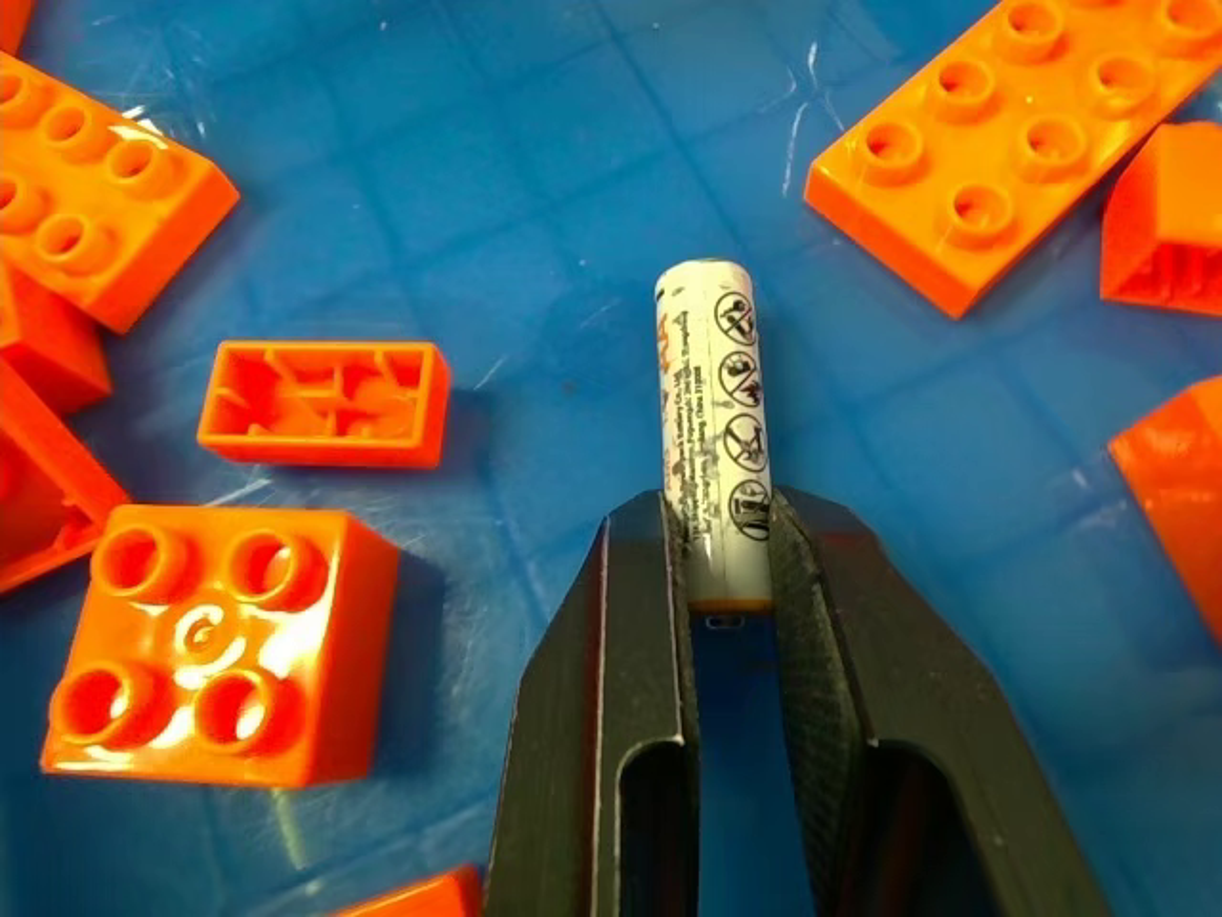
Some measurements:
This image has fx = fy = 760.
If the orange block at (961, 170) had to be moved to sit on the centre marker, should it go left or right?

Left

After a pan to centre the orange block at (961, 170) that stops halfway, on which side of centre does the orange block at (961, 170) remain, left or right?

Right

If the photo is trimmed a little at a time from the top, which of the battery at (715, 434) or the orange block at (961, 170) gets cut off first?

The orange block

